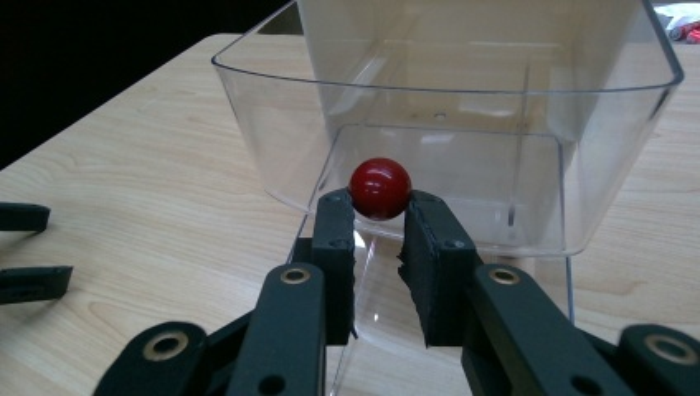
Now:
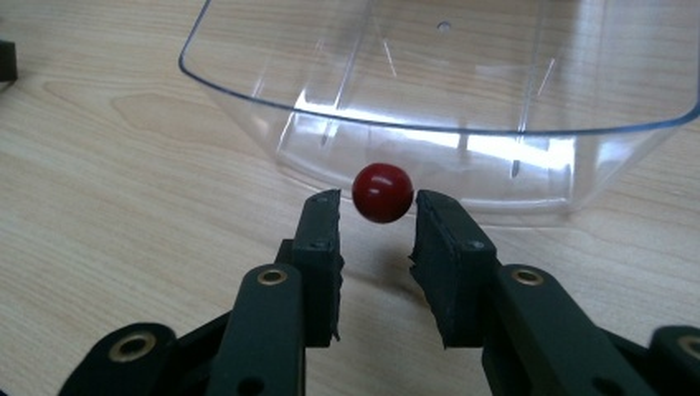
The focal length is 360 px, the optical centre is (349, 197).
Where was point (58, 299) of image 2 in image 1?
out of view
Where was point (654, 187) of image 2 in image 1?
out of view
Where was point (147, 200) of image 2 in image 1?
out of view
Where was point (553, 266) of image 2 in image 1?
out of view
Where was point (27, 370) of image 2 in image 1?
out of view
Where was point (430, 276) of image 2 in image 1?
on the gripper
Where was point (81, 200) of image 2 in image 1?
out of view
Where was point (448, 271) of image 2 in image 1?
on the gripper
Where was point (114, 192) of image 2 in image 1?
out of view
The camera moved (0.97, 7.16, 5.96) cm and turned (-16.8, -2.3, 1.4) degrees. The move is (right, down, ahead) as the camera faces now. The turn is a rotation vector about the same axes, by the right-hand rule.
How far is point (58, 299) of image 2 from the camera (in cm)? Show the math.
Same point in image 1: out of view, so can't triangulate
Depth by eye: about 14.4 cm
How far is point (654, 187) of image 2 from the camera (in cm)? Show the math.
Same point in image 1: out of view, so can't triangulate
Depth by eye: about 12.1 cm
